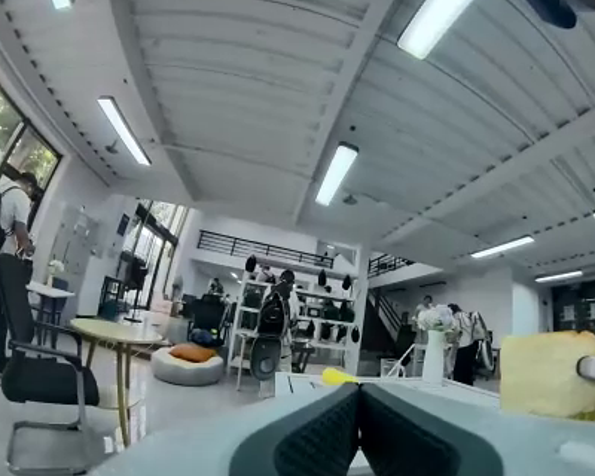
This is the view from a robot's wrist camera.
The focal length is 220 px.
Q: how far apart the bread at (x=552, y=374) and the spot at (x=433, y=171)
Reply in plain English.
A: The bread at (x=552, y=374) and the spot at (x=433, y=171) sit about 2.82 m from each other.
Q: Say the depth of the spot at (x=339, y=67). Reply in plain English.
A: The camera sees the spot at (x=339, y=67) at a depth of 1.64 m.
Q: Is the separation between the spot at (x=375, y=159) and the camera under 2 m?
A: No.
Q: Distance of the bread at (x=552, y=374) from the lens? Reply in plain English.
A: The range from the camera to the bread at (x=552, y=374) is 0.11 m.
